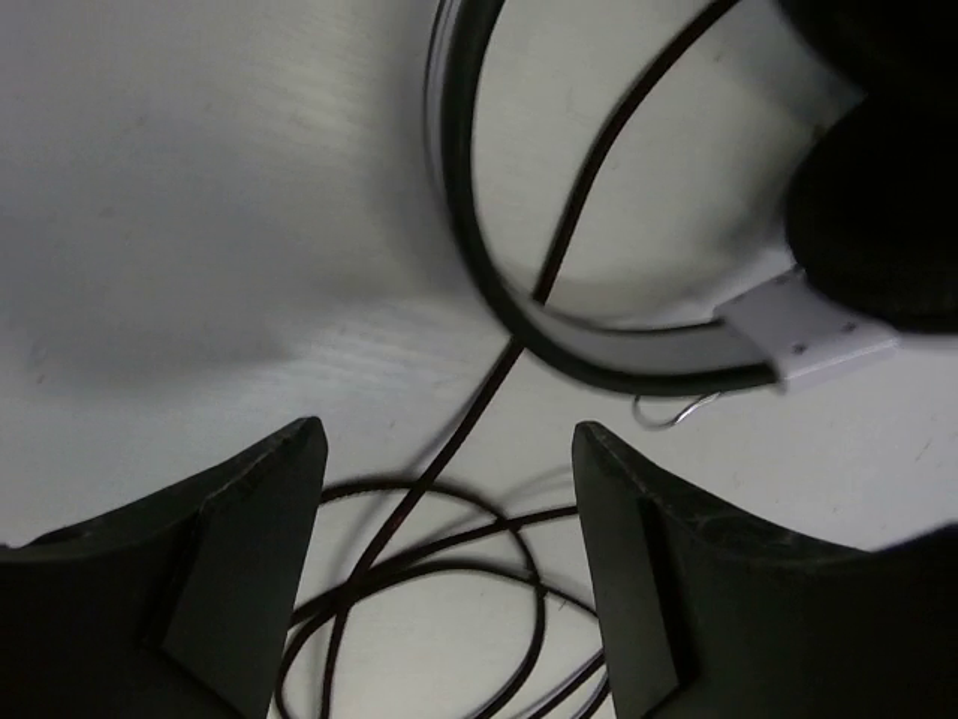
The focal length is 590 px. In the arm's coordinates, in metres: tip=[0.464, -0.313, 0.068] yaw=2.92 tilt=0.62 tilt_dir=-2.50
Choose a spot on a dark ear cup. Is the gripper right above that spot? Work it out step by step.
Dark ear cup: pixel (892, 45)
Going straight down, the gripper lands at: (394, 367)
Gap right in the image ≈ 0.147 m
Gap up in the image ≈ 0.090 m
Image right, in the arm's axes = (cos(yaw), sin(yaw)) = (cos(2.92), sin(2.92)) = (-0.976, 0.220)
Image up, in the arm's axes = (-sin(yaw), cos(yaw)) = (-0.220, -0.976)
Move = gap right · image right + gap up · image up = 0.147 · (-0.976, 0.220) + 0.090 · (-0.220, -0.976) = (-0.163, -0.056) m
Target = tip + move = (0.464, -0.313) + (-0.163, -0.056) = (0.301, -0.369) m
Distance to move = √((-0.163)² + (-0.056)²) = 0.172 m
Lined up (within 0.02 m)? 0.172 ≥ 0.02, so no
